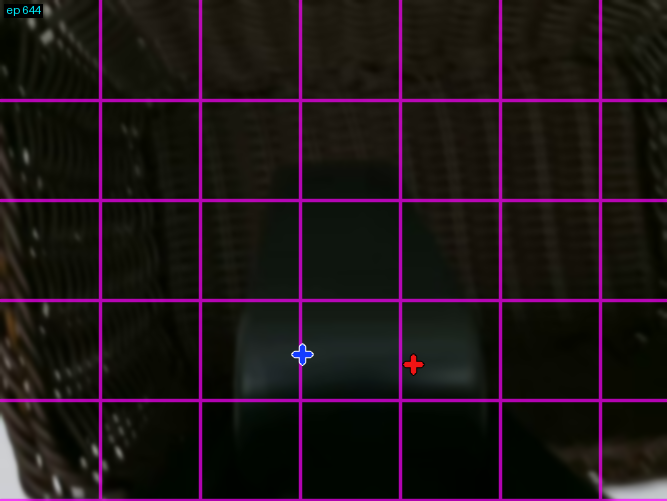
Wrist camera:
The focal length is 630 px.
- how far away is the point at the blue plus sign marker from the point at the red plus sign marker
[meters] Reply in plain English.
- About 0.015 m apart.
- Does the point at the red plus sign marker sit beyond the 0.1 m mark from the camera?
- no
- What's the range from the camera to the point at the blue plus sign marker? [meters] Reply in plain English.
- The depth is 0.084 m.
